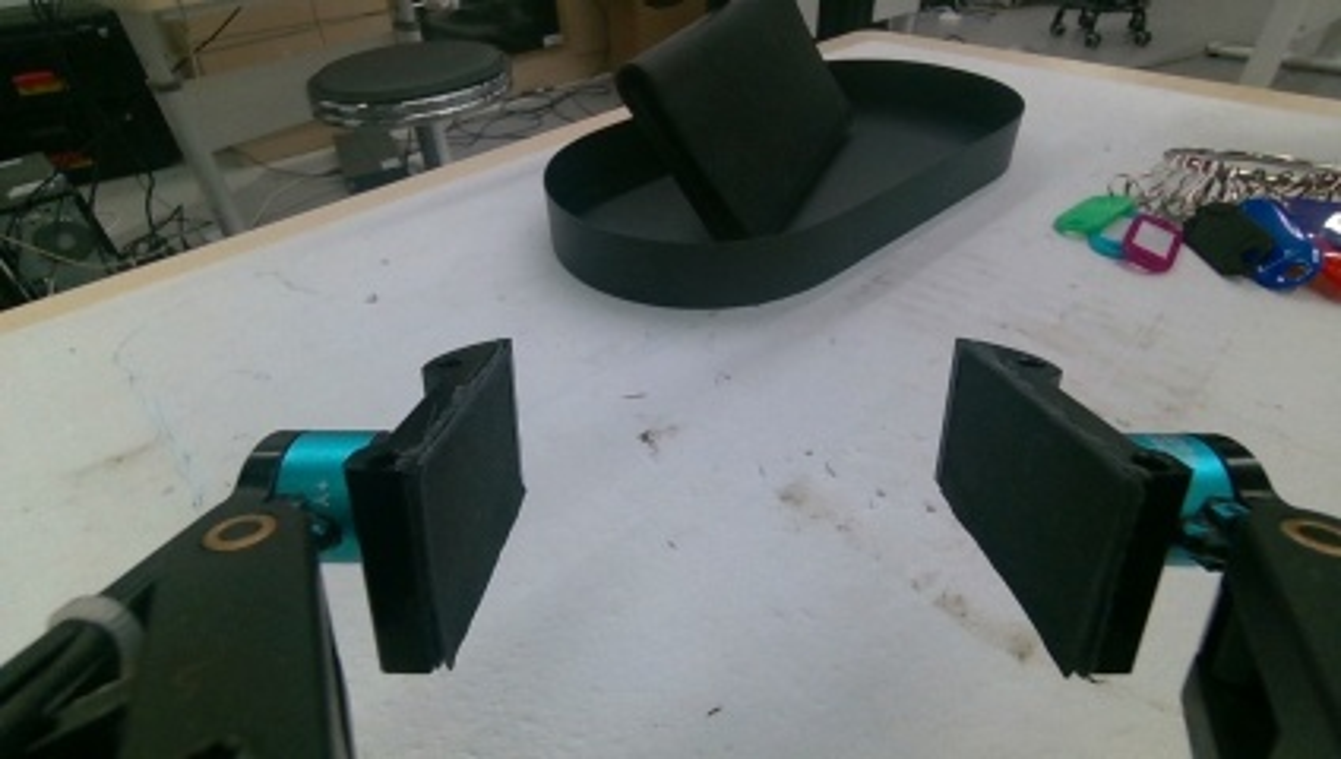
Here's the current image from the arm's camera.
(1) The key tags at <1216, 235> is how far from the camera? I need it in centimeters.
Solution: 29.5 cm
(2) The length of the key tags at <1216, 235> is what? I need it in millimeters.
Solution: 32 mm
